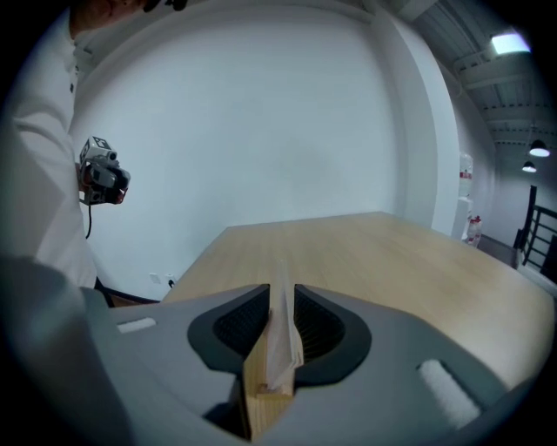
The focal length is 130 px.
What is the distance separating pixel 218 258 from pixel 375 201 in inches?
35.48

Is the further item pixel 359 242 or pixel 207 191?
pixel 207 191

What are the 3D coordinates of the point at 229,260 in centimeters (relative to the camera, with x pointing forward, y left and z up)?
(38.4, 15.4, -12.2)

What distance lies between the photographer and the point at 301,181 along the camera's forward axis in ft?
2.180

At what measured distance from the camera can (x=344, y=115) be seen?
22.28 inches

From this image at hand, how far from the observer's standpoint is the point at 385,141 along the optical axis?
610 millimetres

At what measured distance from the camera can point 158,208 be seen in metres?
0.655

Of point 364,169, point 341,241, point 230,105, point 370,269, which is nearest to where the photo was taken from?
point 370,269

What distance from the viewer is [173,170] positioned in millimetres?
604

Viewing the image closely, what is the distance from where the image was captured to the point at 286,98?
535 mm

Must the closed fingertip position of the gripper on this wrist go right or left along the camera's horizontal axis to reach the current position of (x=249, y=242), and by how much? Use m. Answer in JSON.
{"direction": "left", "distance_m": 0.108}

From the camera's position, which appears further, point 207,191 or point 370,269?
point 207,191

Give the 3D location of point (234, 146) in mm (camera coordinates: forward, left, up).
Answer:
(597, 226, 378)

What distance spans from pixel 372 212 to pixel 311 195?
16.04 inches

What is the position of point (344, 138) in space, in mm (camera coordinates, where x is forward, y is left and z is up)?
(606, -354, 449)

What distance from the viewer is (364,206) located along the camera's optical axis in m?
0.720

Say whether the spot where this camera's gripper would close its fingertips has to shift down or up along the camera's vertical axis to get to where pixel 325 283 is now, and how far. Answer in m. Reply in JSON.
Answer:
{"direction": "down", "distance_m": 0.080}

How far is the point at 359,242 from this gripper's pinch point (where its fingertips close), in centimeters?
40.9

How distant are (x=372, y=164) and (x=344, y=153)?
0.199 meters

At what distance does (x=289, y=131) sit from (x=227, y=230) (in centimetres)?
60.2

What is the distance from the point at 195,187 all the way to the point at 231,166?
0.784 feet

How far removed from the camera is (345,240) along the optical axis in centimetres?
42.8

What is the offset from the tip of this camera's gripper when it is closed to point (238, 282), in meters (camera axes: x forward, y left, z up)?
(0.182, 0.088, -0.092)

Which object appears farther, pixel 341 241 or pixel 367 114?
pixel 367 114

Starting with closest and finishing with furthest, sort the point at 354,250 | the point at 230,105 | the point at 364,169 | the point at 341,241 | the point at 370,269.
the point at 370,269, the point at 354,250, the point at 341,241, the point at 230,105, the point at 364,169

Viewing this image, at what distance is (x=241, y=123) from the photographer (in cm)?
56.4

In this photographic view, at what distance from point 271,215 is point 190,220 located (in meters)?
0.487
